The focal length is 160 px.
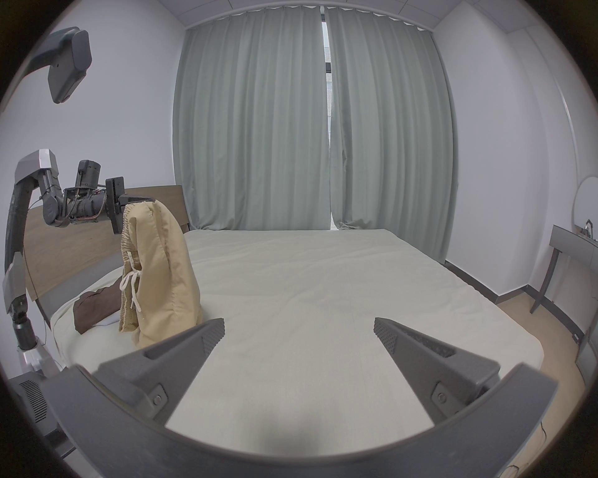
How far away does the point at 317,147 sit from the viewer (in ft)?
4.10

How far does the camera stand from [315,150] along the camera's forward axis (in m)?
1.26

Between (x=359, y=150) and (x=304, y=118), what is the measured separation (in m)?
0.53

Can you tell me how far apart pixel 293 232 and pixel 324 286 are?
81.9cm

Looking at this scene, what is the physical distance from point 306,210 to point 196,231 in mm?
1097

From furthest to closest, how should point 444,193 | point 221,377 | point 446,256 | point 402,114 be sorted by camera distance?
point 446,256 → point 444,193 → point 402,114 → point 221,377

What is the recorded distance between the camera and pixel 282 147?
1.26m

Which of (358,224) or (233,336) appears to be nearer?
(233,336)

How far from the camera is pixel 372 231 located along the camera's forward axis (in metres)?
1.37

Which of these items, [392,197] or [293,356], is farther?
[392,197]

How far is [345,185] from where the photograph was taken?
1356mm

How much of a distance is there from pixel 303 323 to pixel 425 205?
1587mm

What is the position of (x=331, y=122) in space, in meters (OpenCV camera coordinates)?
(0.281, -0.999, 1.180)

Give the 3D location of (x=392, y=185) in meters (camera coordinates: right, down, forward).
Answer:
(0.849, -0.489, 1.301)

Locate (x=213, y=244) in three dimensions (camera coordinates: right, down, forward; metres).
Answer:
(-0.618, 0.038, 1.096)

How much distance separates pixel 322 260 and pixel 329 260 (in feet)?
0.11

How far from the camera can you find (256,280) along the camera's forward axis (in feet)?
2.17

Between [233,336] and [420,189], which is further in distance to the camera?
[420,189]

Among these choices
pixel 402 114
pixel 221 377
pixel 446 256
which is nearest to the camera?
pixel 221 377

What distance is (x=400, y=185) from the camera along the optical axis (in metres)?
1.29

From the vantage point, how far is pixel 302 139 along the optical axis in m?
1.24

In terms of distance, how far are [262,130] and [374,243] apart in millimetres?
1302

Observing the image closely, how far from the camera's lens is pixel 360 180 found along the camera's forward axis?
1296 millimetres
